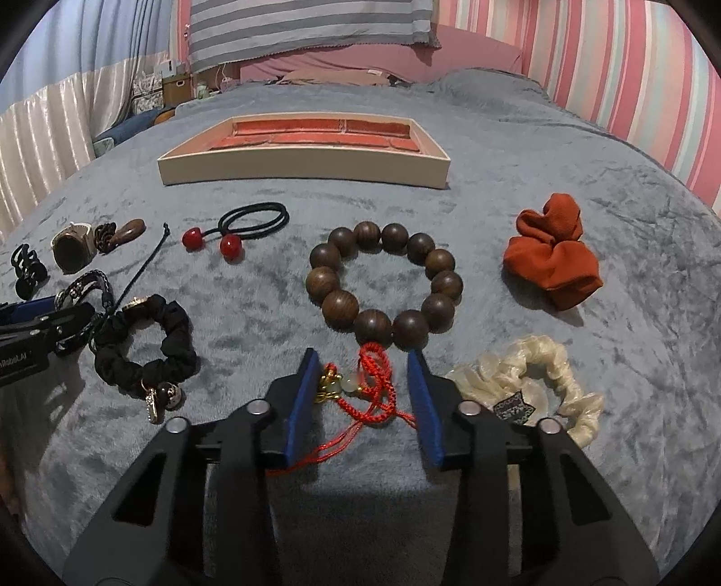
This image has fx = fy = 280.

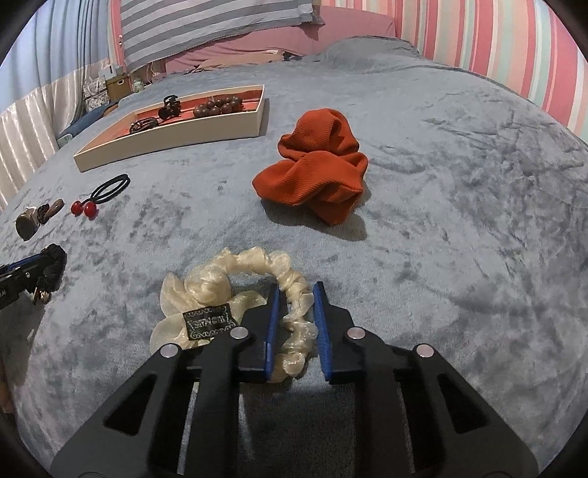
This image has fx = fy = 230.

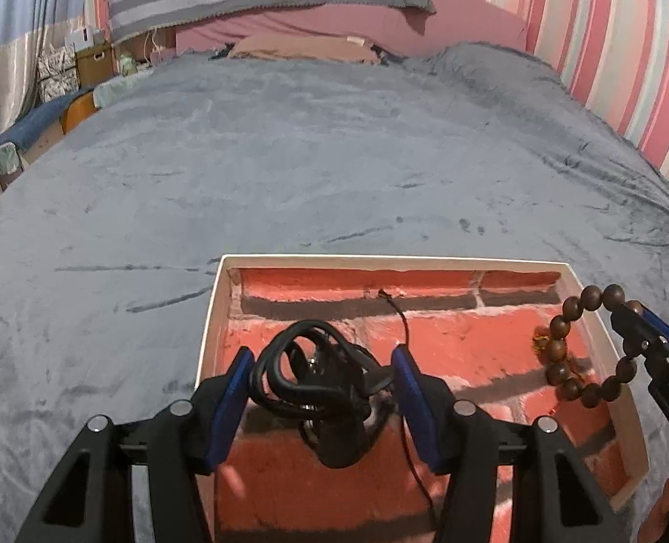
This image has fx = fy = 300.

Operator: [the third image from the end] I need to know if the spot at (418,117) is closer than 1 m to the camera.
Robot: yes
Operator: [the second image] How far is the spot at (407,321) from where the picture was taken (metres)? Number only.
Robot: 0.107
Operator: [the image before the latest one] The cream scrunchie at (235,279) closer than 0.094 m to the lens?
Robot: no
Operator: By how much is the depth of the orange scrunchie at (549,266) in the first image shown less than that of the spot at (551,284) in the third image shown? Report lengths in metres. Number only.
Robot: 0.116
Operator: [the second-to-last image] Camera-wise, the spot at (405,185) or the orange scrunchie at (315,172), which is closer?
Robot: orange scrunchie at (315,172)
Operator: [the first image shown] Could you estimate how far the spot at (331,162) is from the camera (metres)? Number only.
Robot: 0.253
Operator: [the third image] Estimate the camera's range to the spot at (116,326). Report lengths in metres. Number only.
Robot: 0.182
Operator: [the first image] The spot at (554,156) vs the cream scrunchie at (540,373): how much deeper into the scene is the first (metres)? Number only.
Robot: 0.267
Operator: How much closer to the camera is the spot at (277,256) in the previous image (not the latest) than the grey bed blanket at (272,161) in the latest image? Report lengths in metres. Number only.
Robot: 0.240
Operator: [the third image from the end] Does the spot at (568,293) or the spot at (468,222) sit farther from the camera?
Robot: spot at (468,222)
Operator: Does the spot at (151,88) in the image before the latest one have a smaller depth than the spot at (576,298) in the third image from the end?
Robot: no
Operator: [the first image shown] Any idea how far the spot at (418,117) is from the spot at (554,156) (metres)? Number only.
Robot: 0.360
